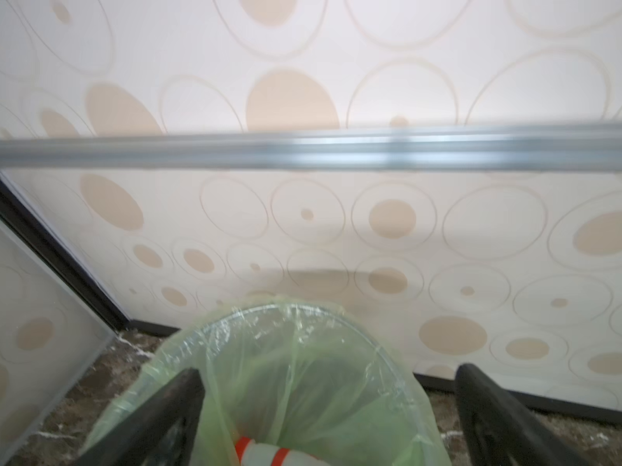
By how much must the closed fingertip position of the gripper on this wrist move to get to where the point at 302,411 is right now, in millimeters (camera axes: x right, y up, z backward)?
(-16, -173, -257)

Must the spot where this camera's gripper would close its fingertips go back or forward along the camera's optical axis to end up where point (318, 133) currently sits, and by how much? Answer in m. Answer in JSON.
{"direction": "forward", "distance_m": 0.166}

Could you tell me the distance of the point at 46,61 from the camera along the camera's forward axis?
1.048ft

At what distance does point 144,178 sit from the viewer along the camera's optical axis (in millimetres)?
395

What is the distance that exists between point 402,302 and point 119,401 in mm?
358

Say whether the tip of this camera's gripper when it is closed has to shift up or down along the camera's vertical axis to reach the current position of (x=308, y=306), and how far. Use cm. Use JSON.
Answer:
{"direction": "down", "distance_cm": 2.5}

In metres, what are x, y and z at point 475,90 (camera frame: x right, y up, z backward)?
(0.141, 0.114, -0.213)

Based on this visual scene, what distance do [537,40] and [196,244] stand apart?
48.1cm

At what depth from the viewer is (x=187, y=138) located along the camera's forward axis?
0.999ft

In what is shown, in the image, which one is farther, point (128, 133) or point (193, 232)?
point (193, 232)

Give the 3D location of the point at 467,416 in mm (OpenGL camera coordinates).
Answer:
(52, -57, -83)

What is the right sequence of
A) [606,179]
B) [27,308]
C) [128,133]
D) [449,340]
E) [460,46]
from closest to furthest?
[460,46] → [606,179] → [128,133] → [449,340] → [27,308]

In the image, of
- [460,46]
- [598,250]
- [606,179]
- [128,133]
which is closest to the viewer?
[460,46]

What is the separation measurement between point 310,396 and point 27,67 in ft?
1.67

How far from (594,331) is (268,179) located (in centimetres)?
48.5

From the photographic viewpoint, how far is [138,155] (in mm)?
325

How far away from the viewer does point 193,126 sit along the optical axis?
0.32 metres

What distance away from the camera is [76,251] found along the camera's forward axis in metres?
0.58

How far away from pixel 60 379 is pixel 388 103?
824mm

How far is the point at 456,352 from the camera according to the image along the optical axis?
0.45m

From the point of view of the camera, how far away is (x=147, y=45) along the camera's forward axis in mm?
273

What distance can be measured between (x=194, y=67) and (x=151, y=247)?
0.34 metres

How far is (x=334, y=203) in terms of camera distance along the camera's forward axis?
33.1cm

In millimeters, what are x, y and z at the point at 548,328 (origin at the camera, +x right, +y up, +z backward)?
(344, -129, -355)

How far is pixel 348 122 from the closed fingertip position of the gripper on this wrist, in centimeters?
23.0

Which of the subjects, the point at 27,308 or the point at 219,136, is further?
the point at 27,308
